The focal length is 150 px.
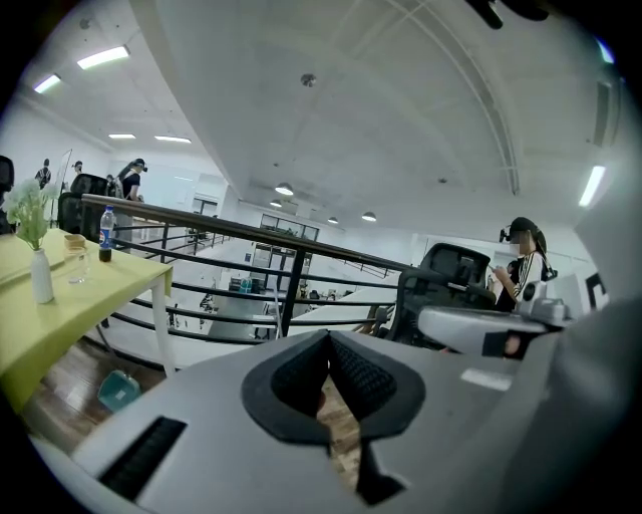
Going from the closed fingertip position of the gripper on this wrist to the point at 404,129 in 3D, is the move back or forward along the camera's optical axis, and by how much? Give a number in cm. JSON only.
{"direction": "forward", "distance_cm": 193.7}

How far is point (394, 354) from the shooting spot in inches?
2.67

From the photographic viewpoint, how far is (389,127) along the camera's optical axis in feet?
7.114

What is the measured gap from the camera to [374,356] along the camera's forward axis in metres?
0.069

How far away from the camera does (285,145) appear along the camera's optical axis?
3414 mm

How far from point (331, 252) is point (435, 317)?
35.54 inches

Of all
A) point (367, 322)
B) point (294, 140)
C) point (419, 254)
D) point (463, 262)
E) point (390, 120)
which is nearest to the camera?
point (463, 262)

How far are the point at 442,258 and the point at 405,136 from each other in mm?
2873

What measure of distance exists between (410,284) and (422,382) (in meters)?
0.794

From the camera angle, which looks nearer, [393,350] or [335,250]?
[393,350]

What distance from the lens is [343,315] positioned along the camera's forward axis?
3040 millimetres

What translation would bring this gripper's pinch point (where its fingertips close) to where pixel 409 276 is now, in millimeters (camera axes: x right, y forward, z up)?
(433, 597, -57)

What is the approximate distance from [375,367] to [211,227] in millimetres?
915

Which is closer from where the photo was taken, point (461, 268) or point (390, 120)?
point (461, 268)

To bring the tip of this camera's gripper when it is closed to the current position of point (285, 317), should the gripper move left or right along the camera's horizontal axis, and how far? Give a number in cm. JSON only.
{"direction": "left", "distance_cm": 26.5}

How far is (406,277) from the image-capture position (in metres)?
0.719

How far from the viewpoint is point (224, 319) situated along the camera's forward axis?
816 mm

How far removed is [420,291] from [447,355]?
0.774m

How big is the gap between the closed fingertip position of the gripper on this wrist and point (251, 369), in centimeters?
6.8

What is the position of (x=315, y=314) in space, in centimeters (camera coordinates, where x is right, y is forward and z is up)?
(-14.6, 276.3, -113.9)

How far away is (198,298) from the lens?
10.385 ft

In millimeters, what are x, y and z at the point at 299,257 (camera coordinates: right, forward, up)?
(-148, 938, -16)

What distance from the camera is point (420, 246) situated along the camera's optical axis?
5.108 metres

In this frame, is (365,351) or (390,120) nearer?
(365,351)

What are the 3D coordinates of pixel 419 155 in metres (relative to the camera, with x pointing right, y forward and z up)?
(1.950, 2.426, 2.020)

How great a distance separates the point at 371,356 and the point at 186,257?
3.252 ft

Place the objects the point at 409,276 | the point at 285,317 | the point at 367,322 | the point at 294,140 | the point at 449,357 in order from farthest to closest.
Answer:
the point at 294,140 → the point at 367,322 → the point at 285,317 → the point at 409,276 → the point at 449,357
